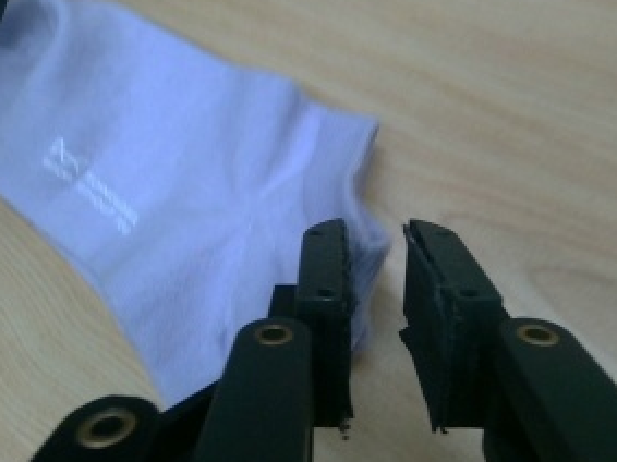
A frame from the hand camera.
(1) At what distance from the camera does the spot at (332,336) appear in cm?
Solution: 7.2
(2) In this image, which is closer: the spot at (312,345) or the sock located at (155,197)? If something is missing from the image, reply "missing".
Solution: spot at (312,345)
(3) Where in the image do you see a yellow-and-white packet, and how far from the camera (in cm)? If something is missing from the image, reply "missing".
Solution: missing
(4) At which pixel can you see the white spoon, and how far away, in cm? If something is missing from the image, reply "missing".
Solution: missing
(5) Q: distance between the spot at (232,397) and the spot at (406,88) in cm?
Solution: 12.8
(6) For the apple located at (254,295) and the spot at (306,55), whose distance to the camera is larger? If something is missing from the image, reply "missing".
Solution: missing
